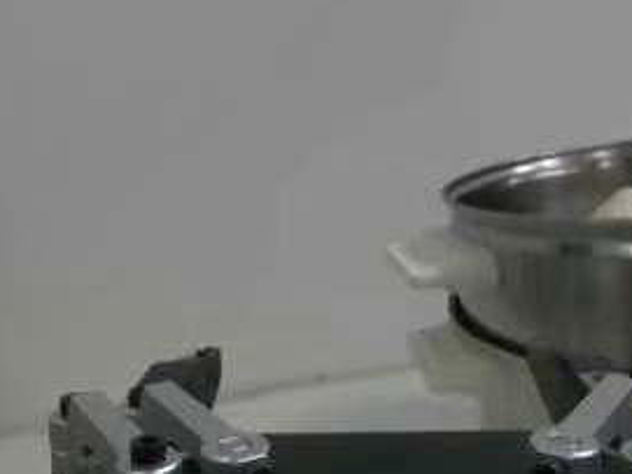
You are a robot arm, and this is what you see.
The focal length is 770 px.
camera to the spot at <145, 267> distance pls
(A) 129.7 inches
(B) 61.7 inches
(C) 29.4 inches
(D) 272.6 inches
(C) 29.4 inches
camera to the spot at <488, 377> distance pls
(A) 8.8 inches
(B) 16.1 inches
(B) 16.1 inches
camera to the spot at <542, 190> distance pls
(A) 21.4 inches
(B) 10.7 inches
(A) 21.4 inches
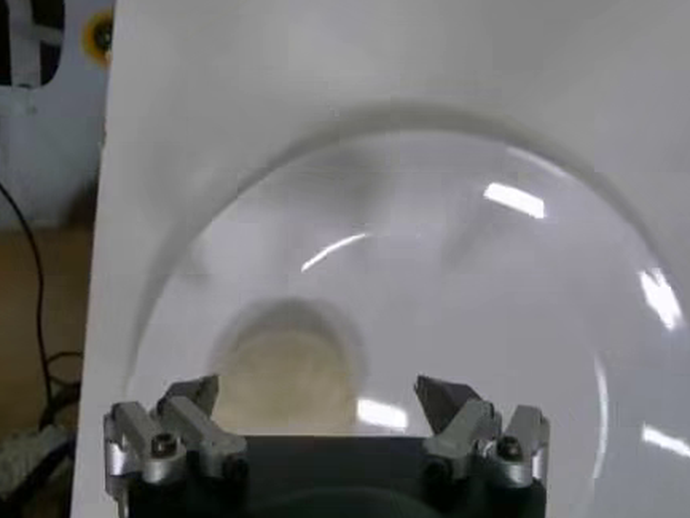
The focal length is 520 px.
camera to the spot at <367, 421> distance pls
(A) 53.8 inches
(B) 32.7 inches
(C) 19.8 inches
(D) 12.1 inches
(D) 12.1 inches
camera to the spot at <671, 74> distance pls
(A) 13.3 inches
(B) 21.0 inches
(A) 13.3 inches
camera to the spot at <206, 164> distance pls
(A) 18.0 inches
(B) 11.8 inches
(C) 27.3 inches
(B) 11.8 inches
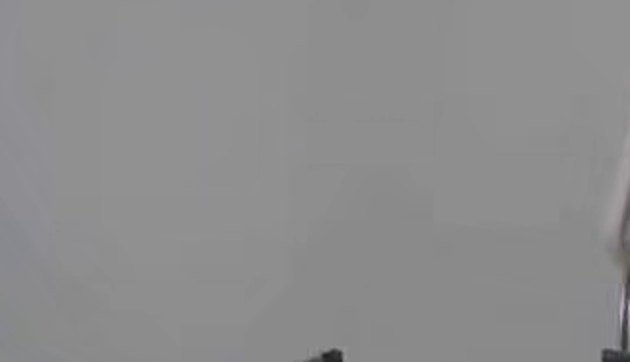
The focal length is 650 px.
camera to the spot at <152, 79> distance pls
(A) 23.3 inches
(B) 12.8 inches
(A) 23.3 inches
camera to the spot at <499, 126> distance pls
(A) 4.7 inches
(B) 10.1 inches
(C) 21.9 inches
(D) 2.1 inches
(C) 21.9 inches
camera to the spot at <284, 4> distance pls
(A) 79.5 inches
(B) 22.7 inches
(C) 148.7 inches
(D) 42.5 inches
(B) 22.7 inches
